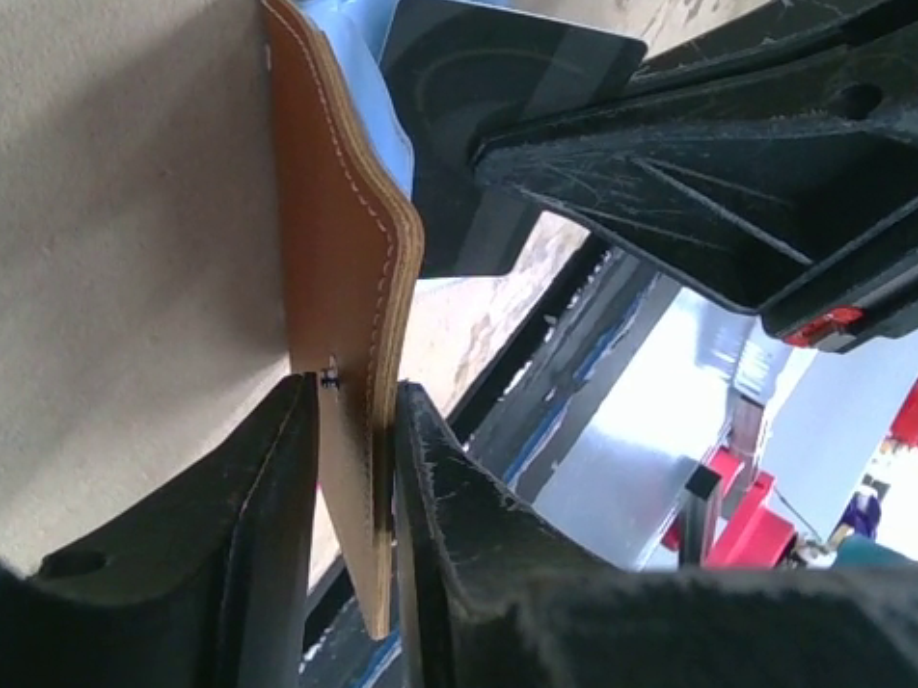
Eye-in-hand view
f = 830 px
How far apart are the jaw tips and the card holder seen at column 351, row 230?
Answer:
3.4 cm
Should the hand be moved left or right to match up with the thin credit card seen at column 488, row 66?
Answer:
right
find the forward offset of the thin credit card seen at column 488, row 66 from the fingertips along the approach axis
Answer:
6.8 cm
